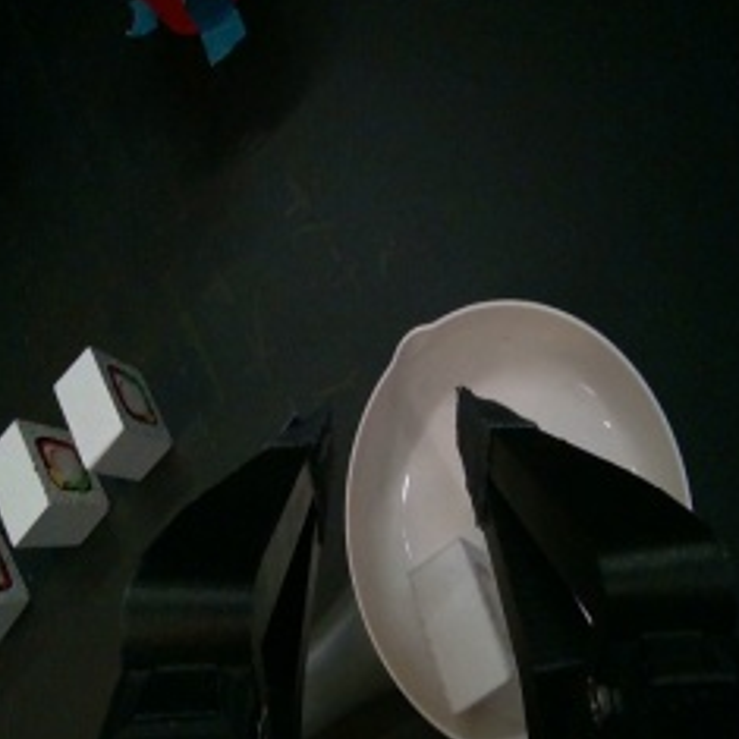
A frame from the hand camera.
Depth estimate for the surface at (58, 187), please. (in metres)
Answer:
0.287
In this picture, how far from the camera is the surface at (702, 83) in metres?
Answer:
0.215
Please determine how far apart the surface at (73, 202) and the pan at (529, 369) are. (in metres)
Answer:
0.259
